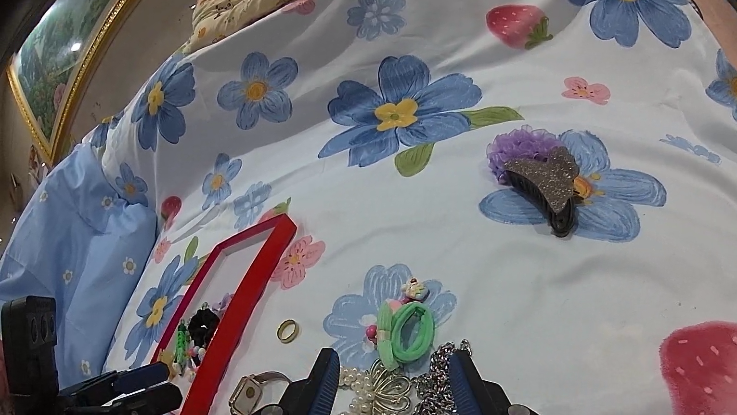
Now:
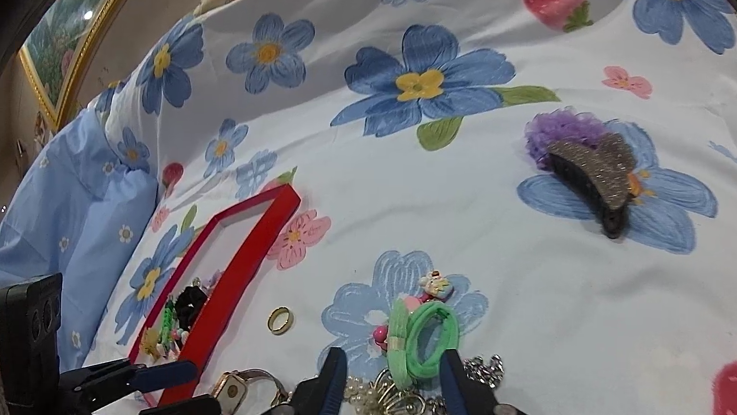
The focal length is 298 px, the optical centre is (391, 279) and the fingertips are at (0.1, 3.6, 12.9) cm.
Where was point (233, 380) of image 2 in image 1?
[250, 382]
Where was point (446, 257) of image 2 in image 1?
[424, 267]
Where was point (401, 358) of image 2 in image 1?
[388, 347]
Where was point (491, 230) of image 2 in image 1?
[458, 241]
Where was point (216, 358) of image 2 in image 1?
[233, 367]
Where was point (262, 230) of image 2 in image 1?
[265, 256]
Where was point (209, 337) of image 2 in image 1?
[224, 351]
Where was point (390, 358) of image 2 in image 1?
[380, 349]
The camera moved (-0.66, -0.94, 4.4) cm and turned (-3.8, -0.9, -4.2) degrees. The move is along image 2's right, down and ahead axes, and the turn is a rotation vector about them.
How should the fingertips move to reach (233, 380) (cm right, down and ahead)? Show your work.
Match in image 1: (250, 382)
Lens distortion: large, but it mostly cancels out here
Without the rotation = (250, 382) rotated by (3.8, 0.9, 4.2) degrees = (252, 350)
Disparity in y = 350 - 380 = -30 px
Pixels from centre = 350 - 279 = 71 px
Depth = (focal length · move down - pixels from centre · move ahead) / disparity = (298 · (-0.94) - 71 · 4.4) / (-30) = (-280.12 - 312.4) / (-30) = -592.52 / (-30) = 19.8 cm
Right of the camera ≈ -12.3 cm
Down from the camera ≈ 7.8 cm
Offset = (right, down, depth) - fingertips = (-12.3, 7.8, 19.8) - (0.1, 3.6, 12.9) = (-12.4, 4.2, 6.9) cm
Would closing now pinch that exact spot? no
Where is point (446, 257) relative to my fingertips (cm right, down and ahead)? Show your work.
Match in image 1: (424, 267)
Lens distortion: too large to triangulate
Depth ≈ 19.8 cm
Right of the camera ≈ 3.8 cm
Down from the camera ≈ -1.5 cm
Offset = (right, down, depth) - fingertips = (3.8, -1.5, 19.8) - (0.1, 3.6, 12.9) = (3.7, -5.1, 6.9) cm
Would closing now pinch that exact spot? no
